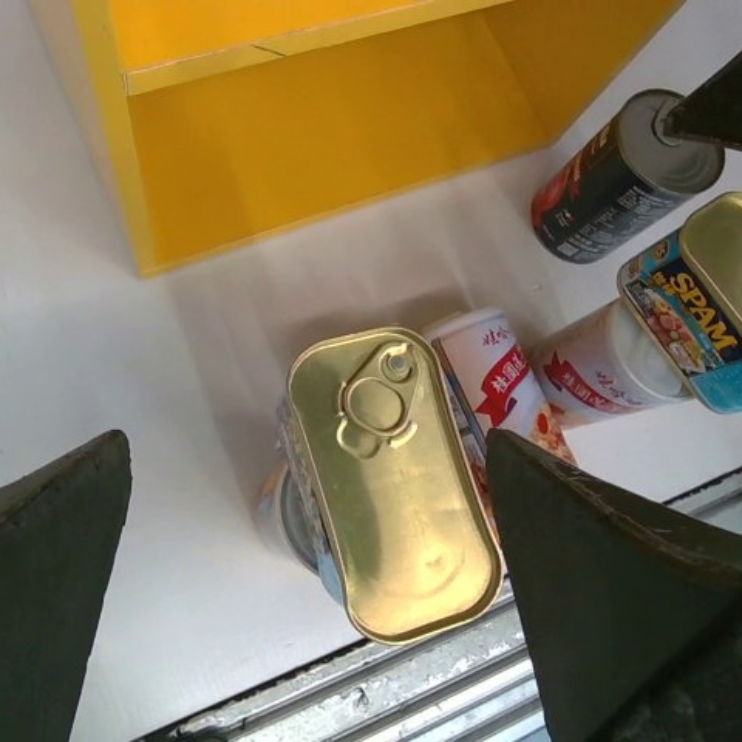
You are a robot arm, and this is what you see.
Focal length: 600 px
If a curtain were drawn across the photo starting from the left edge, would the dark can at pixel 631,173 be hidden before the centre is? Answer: No
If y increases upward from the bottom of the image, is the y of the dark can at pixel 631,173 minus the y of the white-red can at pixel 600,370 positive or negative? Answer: Positive
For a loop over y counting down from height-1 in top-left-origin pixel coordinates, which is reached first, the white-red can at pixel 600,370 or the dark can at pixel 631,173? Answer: The white-red can
